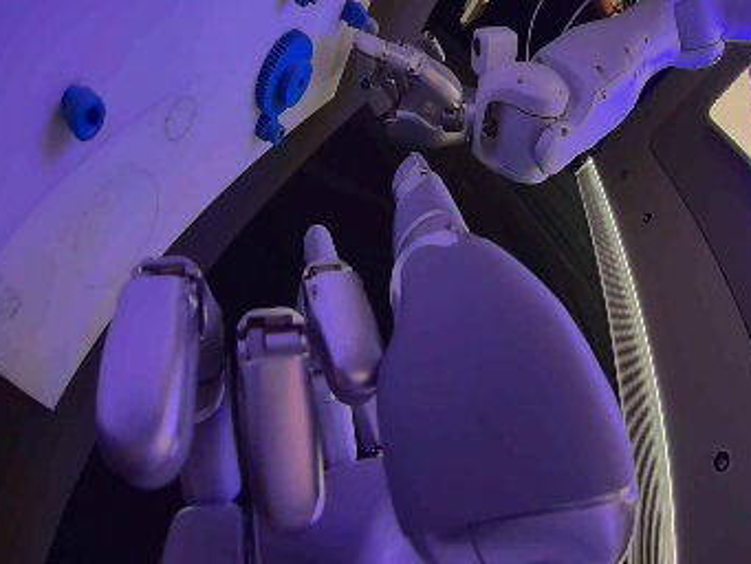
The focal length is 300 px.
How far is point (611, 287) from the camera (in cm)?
166.7
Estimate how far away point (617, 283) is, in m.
1.636
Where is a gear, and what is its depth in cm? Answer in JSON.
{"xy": [285, 76], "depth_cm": 19.7}
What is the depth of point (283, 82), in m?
0.199
